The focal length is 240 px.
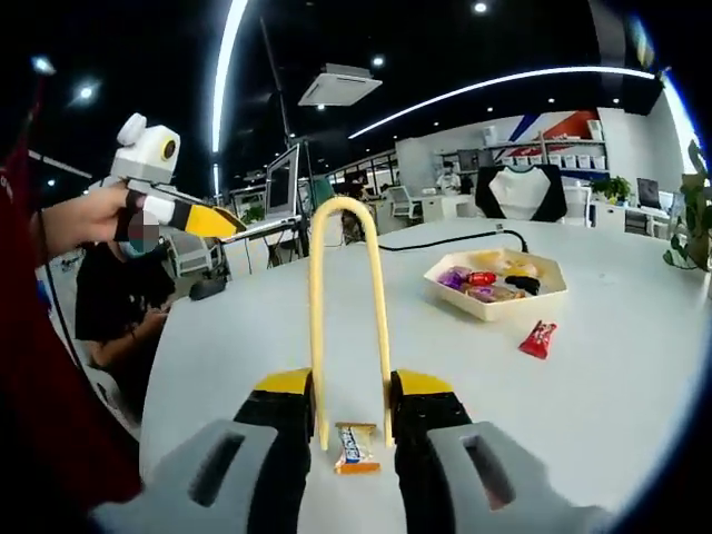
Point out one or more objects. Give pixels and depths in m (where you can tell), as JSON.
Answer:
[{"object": "person", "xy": [112, 313]}, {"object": "red candy", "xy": [539, 339], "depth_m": 0.157}, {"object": "small wrapped candy bar", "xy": [356, 447], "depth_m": 0.112}, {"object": "white table", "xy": [622, 423]}]

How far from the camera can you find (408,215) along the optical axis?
3653 millimetres

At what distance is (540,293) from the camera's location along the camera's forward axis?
0.215 m

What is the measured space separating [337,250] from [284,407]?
2.124 feet

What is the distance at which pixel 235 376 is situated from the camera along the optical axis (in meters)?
0.201

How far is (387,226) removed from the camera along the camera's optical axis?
421.8cm

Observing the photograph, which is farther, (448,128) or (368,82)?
(448,128)

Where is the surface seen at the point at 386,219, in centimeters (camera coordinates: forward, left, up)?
(418.6, -61.7, 83.5)

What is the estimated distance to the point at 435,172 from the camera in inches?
190.95

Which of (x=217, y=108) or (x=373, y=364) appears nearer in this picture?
(x=373, y=364)

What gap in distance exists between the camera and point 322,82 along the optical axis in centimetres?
231.7

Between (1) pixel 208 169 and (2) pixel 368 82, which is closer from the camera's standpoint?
(2) pixel 368 82

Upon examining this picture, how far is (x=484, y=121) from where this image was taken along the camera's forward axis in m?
3.815

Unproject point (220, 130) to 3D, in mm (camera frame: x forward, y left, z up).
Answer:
(3094, 2282, 2337)

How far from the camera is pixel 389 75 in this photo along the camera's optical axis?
105.51 inches

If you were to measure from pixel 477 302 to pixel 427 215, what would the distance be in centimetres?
336.5

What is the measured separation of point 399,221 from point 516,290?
12.905ft

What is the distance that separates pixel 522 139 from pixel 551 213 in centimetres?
443.5
